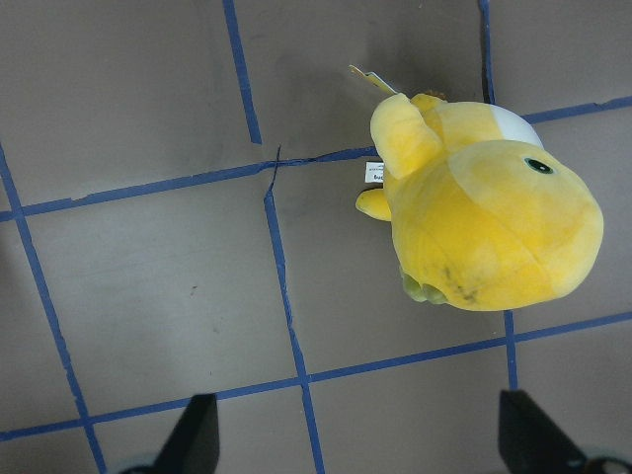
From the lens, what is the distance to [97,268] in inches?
18.26

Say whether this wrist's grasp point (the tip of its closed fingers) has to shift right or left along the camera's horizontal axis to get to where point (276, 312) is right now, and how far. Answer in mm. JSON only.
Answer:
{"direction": "left", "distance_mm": 55}

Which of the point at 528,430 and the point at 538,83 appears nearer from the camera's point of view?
the point at 528,430

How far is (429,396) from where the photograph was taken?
51.6 cm

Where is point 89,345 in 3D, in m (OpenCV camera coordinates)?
(-0.239, 0.112, 0.480)

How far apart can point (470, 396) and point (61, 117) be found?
1.695 feet

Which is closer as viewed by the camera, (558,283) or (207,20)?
(558,283)

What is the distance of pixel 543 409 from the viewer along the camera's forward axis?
52.9cm

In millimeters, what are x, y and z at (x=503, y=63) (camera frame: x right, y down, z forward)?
(182, -171, 448)

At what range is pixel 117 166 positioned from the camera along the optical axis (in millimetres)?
445

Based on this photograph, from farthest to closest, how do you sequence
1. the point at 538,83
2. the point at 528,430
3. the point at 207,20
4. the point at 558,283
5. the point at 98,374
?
1. the point at 98,374
2. the point at 538,83
3. the point at 207,20
4. the point at 558,283
5. the point at 528,430

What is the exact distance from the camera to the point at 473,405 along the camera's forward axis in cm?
52.2

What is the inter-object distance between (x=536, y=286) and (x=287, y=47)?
0.309m

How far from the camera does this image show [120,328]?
0.478 meters

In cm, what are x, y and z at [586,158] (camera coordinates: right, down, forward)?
(27.8, -8.3, 47.2)

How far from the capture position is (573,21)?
445mm

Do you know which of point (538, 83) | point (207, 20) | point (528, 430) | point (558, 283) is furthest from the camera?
point (538, 83)

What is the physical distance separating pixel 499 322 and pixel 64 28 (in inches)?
20.62

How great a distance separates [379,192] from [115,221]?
26.4cm

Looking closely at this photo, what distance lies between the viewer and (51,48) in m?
0.420

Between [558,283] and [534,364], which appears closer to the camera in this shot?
[558,283]

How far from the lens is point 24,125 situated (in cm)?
43.2

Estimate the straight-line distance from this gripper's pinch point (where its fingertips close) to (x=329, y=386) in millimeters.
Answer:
362

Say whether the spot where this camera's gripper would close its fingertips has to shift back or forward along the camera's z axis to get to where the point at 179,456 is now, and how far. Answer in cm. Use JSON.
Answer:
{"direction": "back", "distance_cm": 4.9}

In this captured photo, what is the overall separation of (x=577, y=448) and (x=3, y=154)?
0.505 metres

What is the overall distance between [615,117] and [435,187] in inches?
12.11

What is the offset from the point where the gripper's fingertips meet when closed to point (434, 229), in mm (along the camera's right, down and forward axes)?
(59, -63, 118)
